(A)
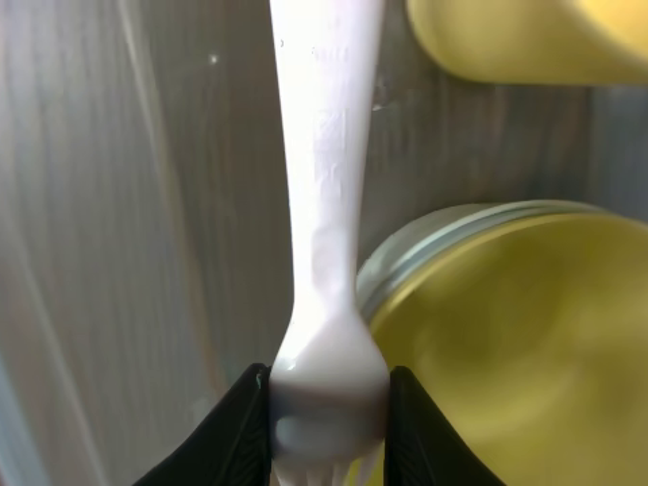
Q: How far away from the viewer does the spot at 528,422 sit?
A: 17.2 cm
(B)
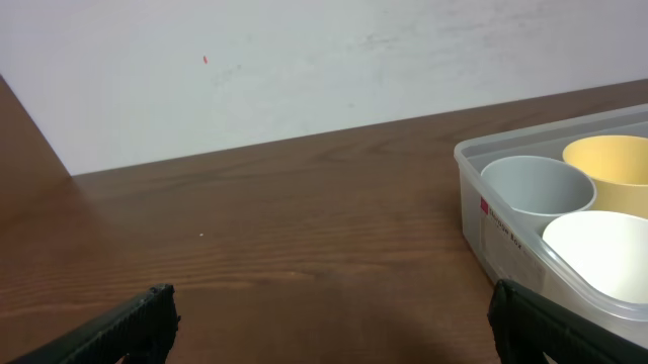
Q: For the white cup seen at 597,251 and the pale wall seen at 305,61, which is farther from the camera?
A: the pale wall
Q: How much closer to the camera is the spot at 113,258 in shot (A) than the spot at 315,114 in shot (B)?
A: 41.5 cm
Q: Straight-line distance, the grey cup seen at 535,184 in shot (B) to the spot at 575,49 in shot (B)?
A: 41.3 cm
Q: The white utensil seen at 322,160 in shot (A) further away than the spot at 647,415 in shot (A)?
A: no
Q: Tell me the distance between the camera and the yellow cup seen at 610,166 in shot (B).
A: 27.1 cm
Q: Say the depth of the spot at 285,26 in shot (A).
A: 6.7 cm
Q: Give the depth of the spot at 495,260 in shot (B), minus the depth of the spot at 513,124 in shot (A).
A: 9.1 cm
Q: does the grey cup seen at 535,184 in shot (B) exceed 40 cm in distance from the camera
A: no
